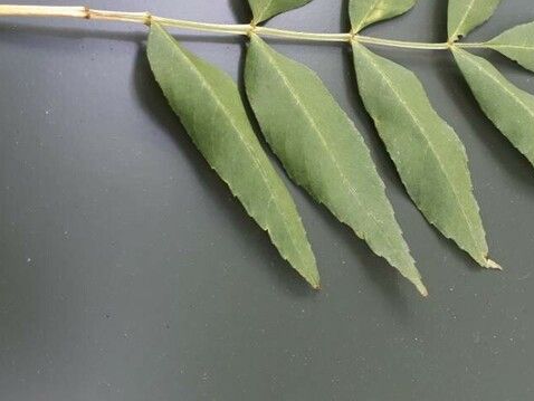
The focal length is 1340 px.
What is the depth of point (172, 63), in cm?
32.2
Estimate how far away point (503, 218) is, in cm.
35.0
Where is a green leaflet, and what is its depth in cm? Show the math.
Location: (230, 145)
Edge pixels: (152, 25), (317, 286)
Apparent size = sqrt((317 - 152)^2 + (286 - 25)^2) = 309 px
True size: about 7.4 cm
Distance from the camera = focal length * true size / apparent size = 1340 * 7.4 / 309 = 32.1 cm
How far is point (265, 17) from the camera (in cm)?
33.6
